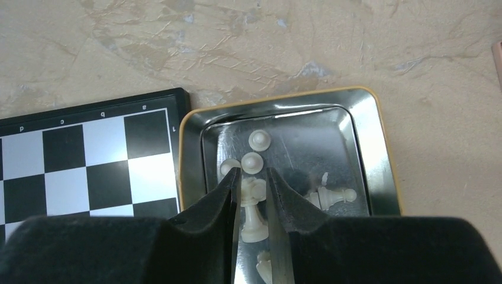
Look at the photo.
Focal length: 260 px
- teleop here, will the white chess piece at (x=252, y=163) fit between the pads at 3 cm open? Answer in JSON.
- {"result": true}
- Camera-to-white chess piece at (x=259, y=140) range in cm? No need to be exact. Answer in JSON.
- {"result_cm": 19}
